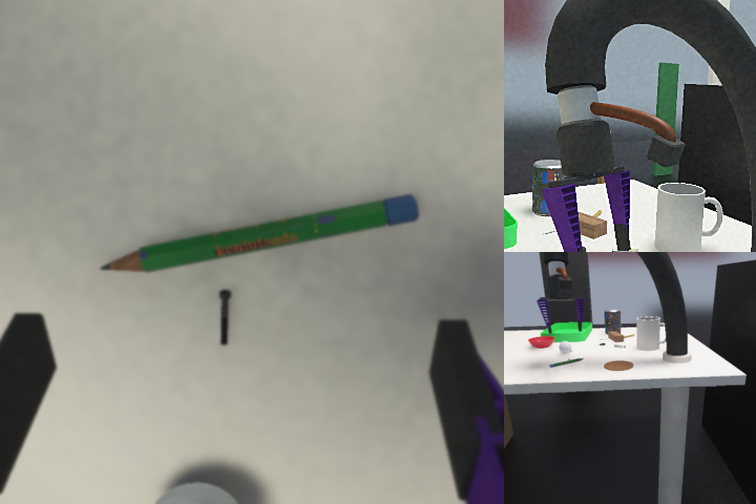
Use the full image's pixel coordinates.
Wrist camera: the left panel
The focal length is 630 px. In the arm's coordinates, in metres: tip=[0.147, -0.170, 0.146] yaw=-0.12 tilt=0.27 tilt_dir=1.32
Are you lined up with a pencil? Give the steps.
Pencil: pixel (269, 236)
Spot straight below the gripper: (253, 212)
Gap right in the image ≈ 0.006 m
Gap up in the image ≈ -0.006 m
Image right, in the arm's axes = (cos(yaw), sin(yaw)) = (cos(-0.12), sin(-0.12)) = (0.993, -0.120)
Image up, in the arm's axes = (-sin(yaw), cos(yaw)) = (0.120, 0.993)
Move = gap right × image right + gap up × image up = 0.006 × (0.993, -0.120) + (-0.006) × (0.120, 0.993) = (0.005, -0.007) m
Goal = tip + move = (0.147, -0.170) + (0.005, -0.007) = (0.152, -0.177) m
Distance to move = √(0.005² + (-0.007)²) = 0.009 m
Lined up (within 0.02 m)? 0.009 < 0.02, so yes
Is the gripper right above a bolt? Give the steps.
Bolt: pixel (224, 314)
Spot straight below the gripper: (253, 212)
Gap right in the image ≈ -0.011 m
Gap up in the image ≈ -0.039 m
Image right, in the arm's axes = (cos(yaw), sin(yaw)) = (cos(-0.12), sin(-0.12)) = (0.993, -0.120)
Image up, in the arm's axes = (-sin(yaw), cos(yaw)) = (0.120, 0.993)
Move = gap right × image right + gap up × image up = -0.011 × (0.993, -0.120) + (-0.039) × (0.120, 0.993) = (-0.016, -0.037) m
Goal = tip + move = (0.147, -0.170) + (-0.016, -0.037) = (0.131, -0.207) m
Distance to move = √((-0.016)² + (-0.037)²) = 0.040 m
Lined up (within 0.02 m)? 0.040 ≥ 0.02, so no
